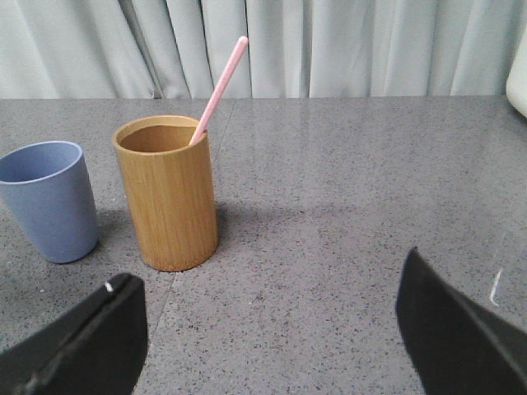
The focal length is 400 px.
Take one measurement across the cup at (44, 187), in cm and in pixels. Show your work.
Actual span: about 12.1 cm
Endpoints: (34, 144), (62, 263)
Apparent span = sqrt((62 - 34)^2 + (263 - 144)^2) = 122 px
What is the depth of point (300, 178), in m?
0.532
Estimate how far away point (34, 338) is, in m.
0.081
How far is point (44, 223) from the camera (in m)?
0.373
